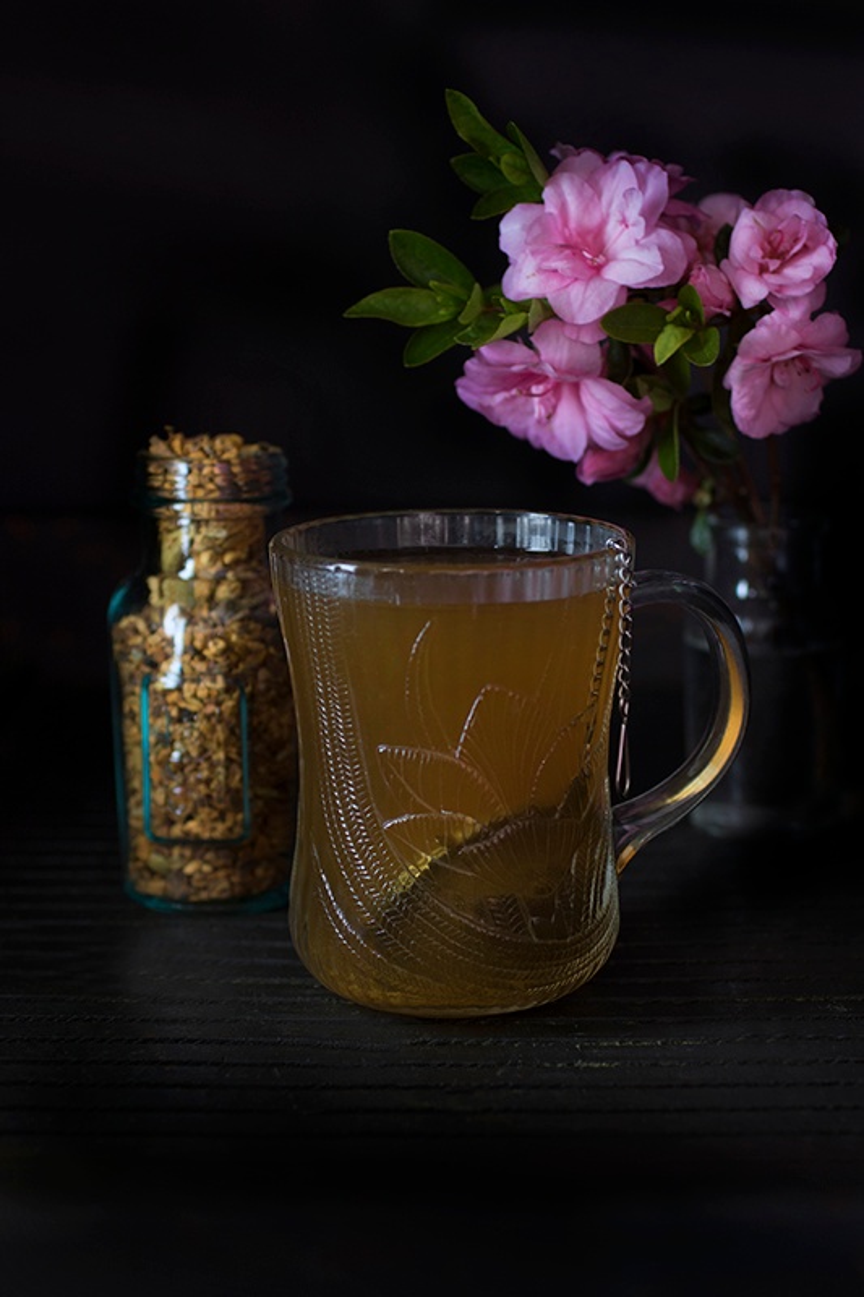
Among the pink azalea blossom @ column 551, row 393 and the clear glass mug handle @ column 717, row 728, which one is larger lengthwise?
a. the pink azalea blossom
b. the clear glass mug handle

b

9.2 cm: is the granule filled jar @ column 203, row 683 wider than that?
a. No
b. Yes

a

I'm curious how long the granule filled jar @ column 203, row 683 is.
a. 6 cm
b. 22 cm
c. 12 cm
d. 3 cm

c

